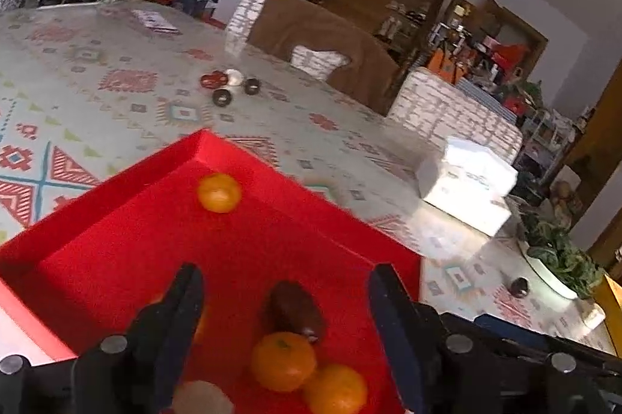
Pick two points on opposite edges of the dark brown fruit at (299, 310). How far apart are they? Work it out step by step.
Real span ≈ 3.7 cm
Opposite edges: (265, 302), (323, 317)
Span in pixels = √((323 - 265)² + (317 - 302)²) = 60 px
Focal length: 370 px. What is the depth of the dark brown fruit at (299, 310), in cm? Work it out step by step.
Distance = focal length × real span / span in pixels = 370 × 3.7 / 60 = 22.8 cm
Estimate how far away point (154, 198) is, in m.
0.27
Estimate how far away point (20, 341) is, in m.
0.14
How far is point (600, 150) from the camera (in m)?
2.65
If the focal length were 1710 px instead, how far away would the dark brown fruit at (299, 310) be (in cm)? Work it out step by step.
Distance = focal length × real span / span in pixels = 1710 × 3.7 / 60 = 105.5 cm
